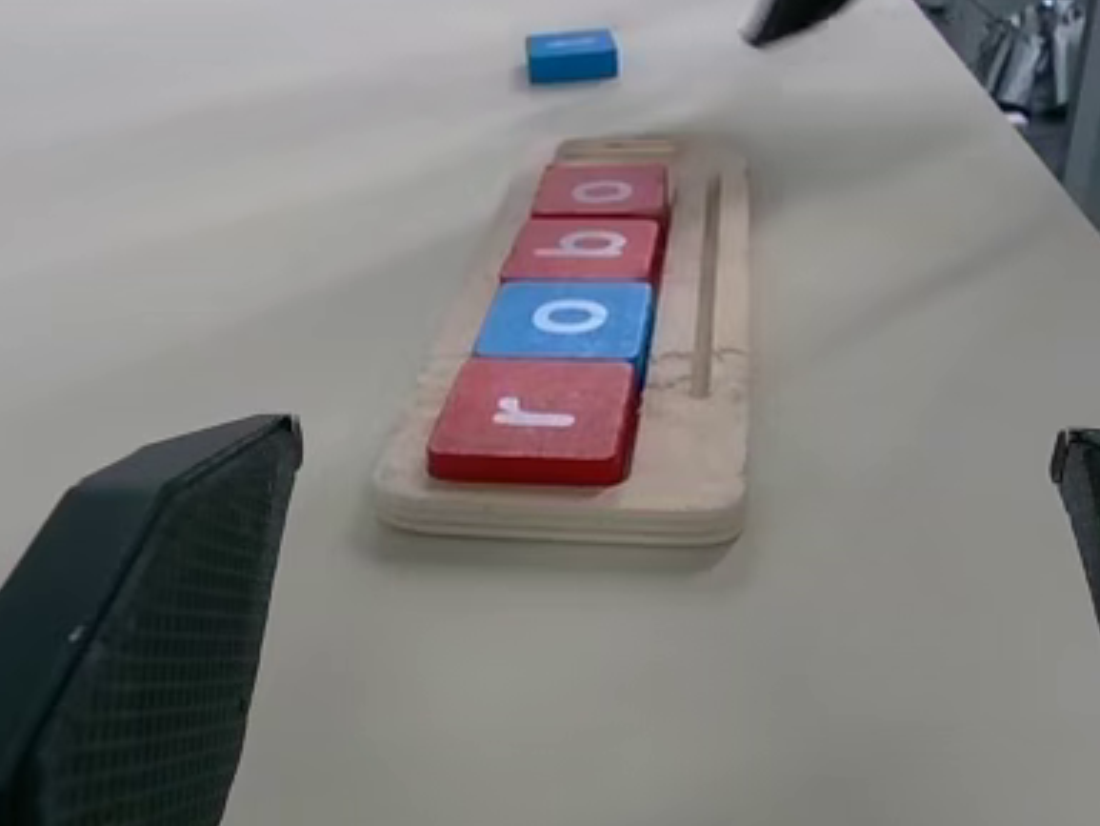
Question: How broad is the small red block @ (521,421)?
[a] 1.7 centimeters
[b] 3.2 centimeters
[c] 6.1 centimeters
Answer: b

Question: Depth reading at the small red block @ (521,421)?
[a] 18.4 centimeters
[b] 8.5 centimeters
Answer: a

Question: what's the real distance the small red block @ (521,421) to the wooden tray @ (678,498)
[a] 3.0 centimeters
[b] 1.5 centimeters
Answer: a

